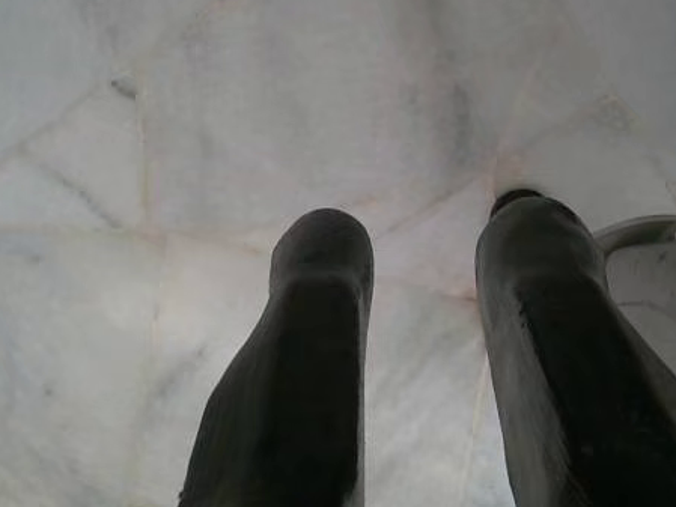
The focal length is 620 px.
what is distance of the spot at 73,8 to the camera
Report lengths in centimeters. About 64.0 centimeters from the camera.
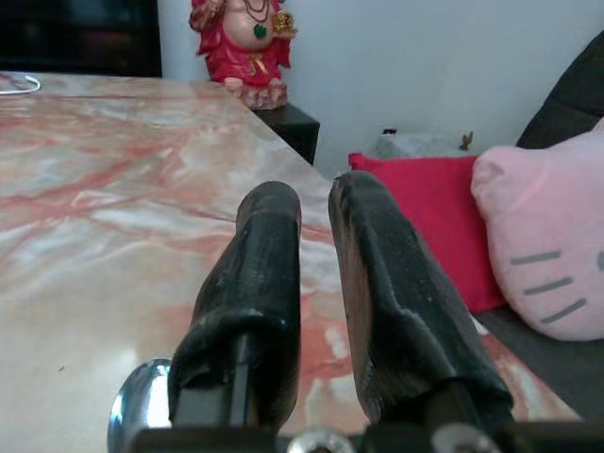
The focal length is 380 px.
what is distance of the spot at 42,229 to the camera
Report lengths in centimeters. About 29.8 centimeters from the camera.
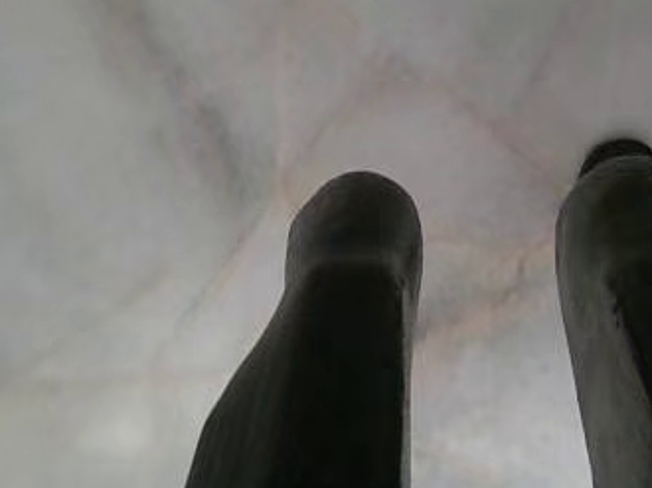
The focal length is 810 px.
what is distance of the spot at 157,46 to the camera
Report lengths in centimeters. About 62.3 centimeters from the camera.
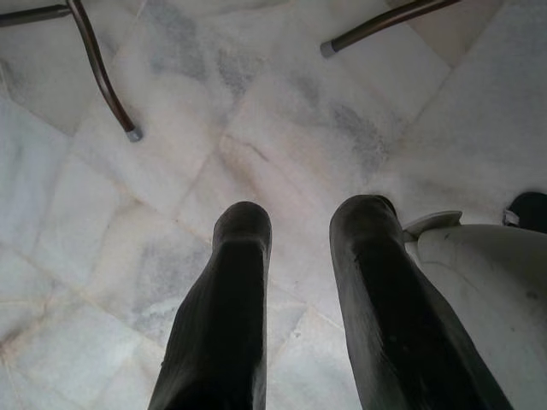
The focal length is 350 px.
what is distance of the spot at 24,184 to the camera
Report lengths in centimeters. About 70.3 centimeters from the camera.
